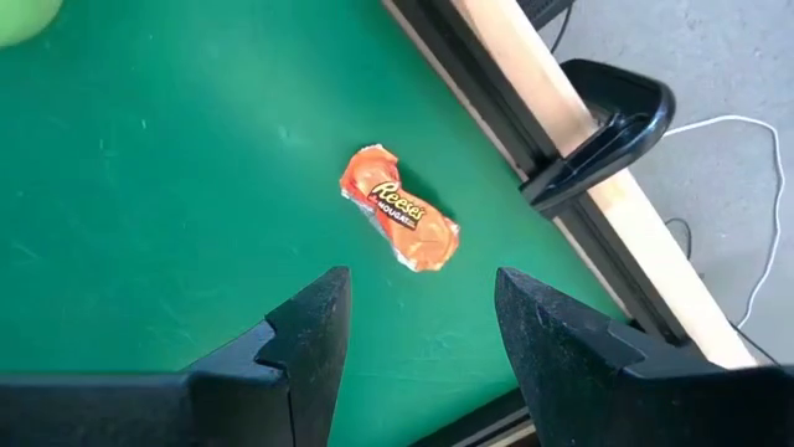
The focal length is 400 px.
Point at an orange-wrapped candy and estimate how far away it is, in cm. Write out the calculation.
Location: (419, 231)
Endpoints: (352, 158), (444, 261)
Apparent size = sqrt((444 - 352)^2 + (261 - 158)^2) = 138 px
Real size ≈ 7.5 cm
Depth = focal length * real size / apparent size = 400 * 7.5 / 138 = 21.7 cm
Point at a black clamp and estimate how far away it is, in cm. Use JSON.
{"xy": [629, 101], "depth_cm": 19.5}
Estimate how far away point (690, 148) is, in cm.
103.6
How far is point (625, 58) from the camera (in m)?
0.947
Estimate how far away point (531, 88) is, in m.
0.199
